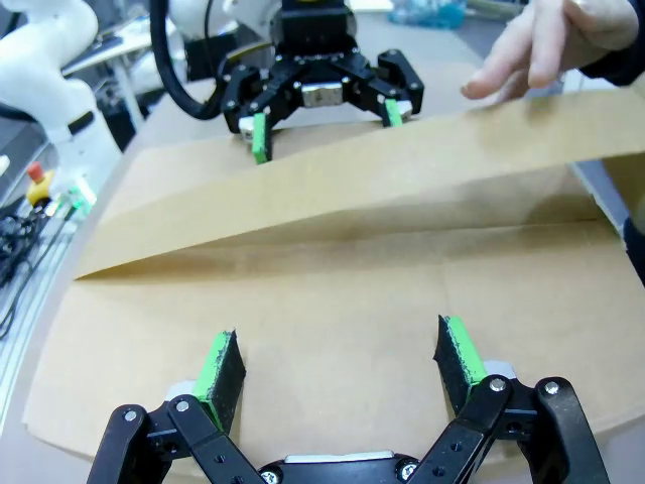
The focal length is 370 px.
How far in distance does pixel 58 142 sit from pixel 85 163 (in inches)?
2.51

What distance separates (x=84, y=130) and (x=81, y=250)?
0.273 metres

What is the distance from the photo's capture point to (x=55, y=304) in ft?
1.010

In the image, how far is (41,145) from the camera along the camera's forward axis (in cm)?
242.8

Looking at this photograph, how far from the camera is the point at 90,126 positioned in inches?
20.03

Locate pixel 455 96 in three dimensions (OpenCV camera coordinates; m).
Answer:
(0.206, -0.239, 0.514)

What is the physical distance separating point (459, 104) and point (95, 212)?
53.0 centimetres

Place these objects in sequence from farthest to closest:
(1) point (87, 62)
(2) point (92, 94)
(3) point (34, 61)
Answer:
(1) point (87, 62) > (2) point (92, 94) > (3) point (34, 61)

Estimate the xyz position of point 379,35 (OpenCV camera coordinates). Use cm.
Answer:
(52.5, -199.2, 299.7)

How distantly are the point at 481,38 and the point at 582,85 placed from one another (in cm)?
157.9

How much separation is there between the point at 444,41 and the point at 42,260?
135.27 inches

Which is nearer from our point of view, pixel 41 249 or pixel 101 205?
pixel 101 205

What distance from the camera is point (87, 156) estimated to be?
530 millimetres

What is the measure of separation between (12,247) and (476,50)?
3442 mm

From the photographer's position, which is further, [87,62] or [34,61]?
[87,62]

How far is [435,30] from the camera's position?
3.065 m

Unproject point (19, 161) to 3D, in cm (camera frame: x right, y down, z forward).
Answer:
(-244.2, -70.7, 216.9)

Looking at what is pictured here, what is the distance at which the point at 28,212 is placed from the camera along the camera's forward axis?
638 millimetres

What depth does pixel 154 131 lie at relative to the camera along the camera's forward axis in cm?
51.6

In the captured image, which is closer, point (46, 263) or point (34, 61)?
point (34, 61)

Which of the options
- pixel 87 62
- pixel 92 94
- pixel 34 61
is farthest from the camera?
pixel 87 62

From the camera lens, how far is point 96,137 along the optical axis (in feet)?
1.740

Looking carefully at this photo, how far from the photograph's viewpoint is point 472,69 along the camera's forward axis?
0.595 meters
